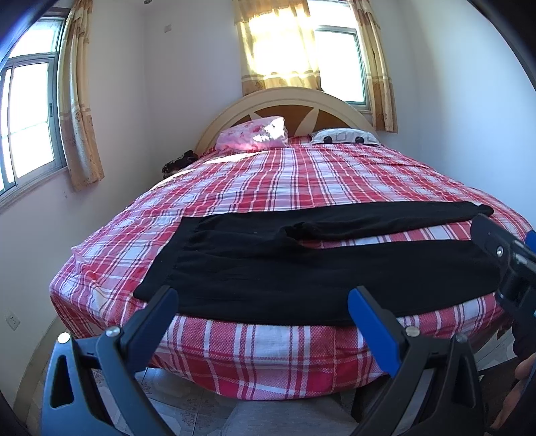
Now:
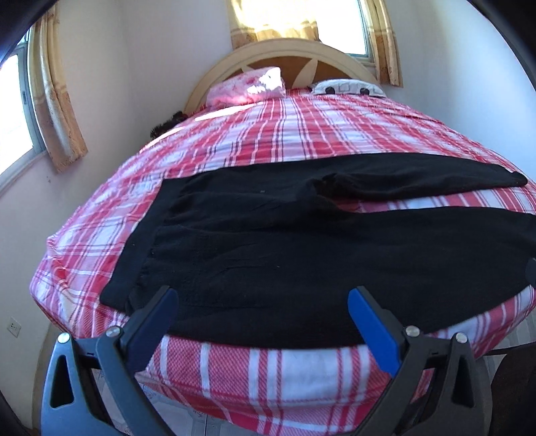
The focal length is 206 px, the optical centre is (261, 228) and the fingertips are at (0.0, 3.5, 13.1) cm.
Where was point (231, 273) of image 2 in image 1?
[228, 282]
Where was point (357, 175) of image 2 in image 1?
[320, 223]
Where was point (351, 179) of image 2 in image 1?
[315, 226]
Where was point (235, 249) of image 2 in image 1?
[232, 268]
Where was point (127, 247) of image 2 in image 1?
[155, 262]
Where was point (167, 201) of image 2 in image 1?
[185, 234]
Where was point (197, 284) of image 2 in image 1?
[207, 286]
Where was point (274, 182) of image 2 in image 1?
[264, 227]
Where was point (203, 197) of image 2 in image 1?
[212, 234]
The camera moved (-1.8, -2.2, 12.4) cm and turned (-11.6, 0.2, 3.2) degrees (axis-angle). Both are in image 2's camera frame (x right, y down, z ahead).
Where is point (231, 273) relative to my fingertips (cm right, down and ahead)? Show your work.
Same point in image 1: (228, 282)
Lens distortion: small
With the camera's turn undone = (228, 282) rotated by (11.6, -0.2, -3.2) degrees = (230, 241)
Disparity in y = 241 − 273 = -32 px
Pixels from centre = 241 − 228 = 13 px
Depth = (focal length × move down − pixels from centre × move ahead) ÷ disparity = (206 × (-2.2) − 13 × 12.4) ÷ (-32) = (-453.2 − 161.2) ÷ (-32) = -614.4 ÷ (-32) = 19.2 cm
Right of the camera = (x − centre x) × depth ÷ focal length = (231 − 261) × 19.2 ÷ 206 = -2.8 cm
Down from the camera = (y − centre y) × depth ÷ focal length = (273 − 228) × 19.2 ÷ 206 = 4.2 cm
From the fingertips = (right, down, depth) − fingertips = (-2.8, 4.2, 19.2) − (0.0, 3.5, 13.1) = (-2.8, 0.7, 6.1) cm
Between the fingers? no
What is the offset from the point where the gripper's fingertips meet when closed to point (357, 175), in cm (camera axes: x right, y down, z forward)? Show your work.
Same point in image 1: (320, 223)
Lens distortion: too large to triangulate
Depth by eye ≈ 23.9 cm
Right of the camera ≈ 12.3 cm
Down from the camera ≈ -6.9 cm
From the fingertips = (right, down, depth) − fingertips = (12.3, -6.9, 23.9) − (0.0, 3.5, 13.1) = (12.3, -10.4, 10.8) cm
Between the fingers? no
